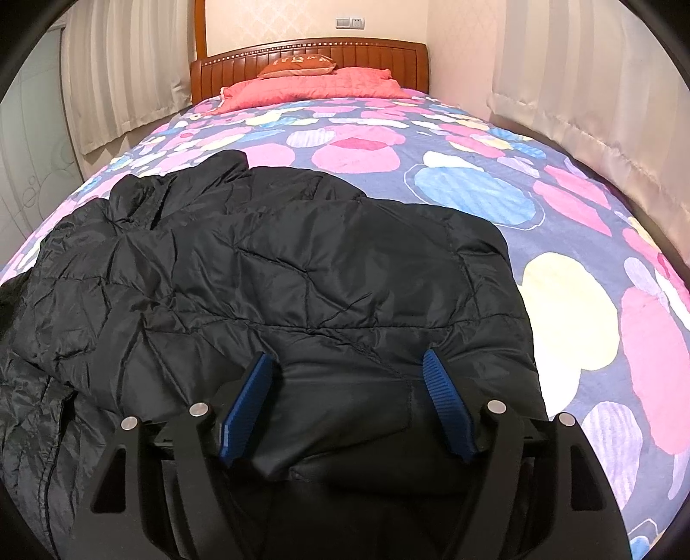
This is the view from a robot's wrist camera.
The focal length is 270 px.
the orange cushion at 298,66 z-depth (mm) ... 885
camera range to the large bed at 560,206 (mm) ... 246
depth of the spot at pixel 226,298 (mm) ... 133
camera-to-spot at pixel 561,366 distance (mm) ... 114
the coral-red quilted blanket at 311,88 depth estimate (mm) ... 903
foreground pick, the spot at pixel 365,326 vs the spot at pixel 375,425 ... spot at pixel 375,425
the spot at pixel 302,424 depth (from camera) (mm) ... 88
